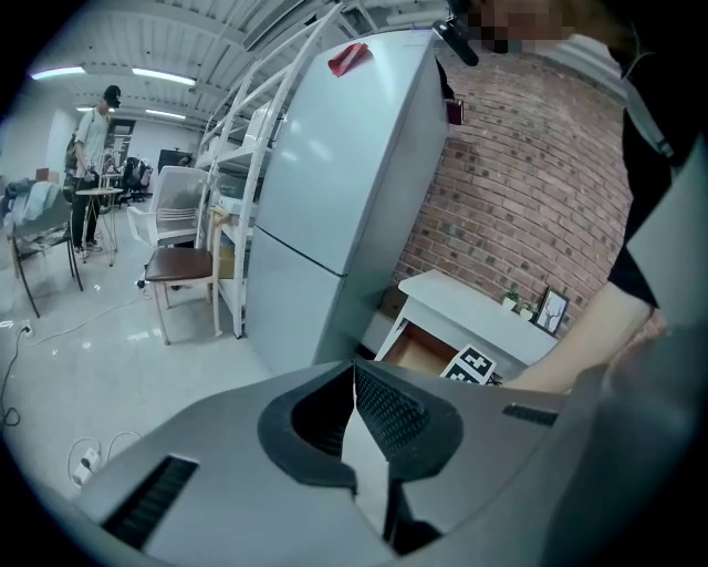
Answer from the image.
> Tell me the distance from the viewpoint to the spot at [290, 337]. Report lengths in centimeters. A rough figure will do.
That's 60 centimeters.
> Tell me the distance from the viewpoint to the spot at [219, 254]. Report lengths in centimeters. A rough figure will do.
That's 94 centimeters.
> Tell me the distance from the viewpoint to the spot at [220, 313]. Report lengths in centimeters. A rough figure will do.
That's 96 centimeters.
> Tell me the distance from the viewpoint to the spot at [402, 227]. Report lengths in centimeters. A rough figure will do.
That's 68 centimeters.
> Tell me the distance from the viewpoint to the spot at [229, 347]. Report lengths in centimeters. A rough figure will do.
That's 80 centimeters.
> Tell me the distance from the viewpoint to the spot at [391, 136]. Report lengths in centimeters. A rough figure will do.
That's 32 centimeters.
